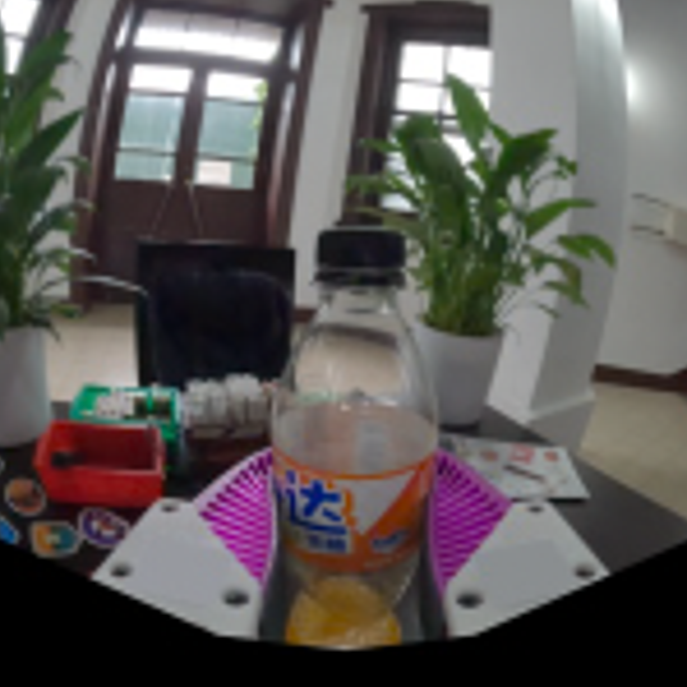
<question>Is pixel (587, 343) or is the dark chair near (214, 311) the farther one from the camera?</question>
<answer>Pixel (587, 343), it's more distant.</answer>
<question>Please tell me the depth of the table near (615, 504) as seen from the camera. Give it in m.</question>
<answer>0.428 metres from the camera.</answer>
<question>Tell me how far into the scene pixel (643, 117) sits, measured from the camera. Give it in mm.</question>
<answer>2120 millimetres from the camera.</answer>
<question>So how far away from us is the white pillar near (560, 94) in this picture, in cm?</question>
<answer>I'd say 102.2 centimetres.</answer>
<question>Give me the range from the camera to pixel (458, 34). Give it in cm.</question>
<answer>The depth is 278.8 centimetres.</answer>
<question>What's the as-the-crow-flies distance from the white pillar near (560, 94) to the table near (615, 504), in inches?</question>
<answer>Best guess: 49.9 inches.</answer>
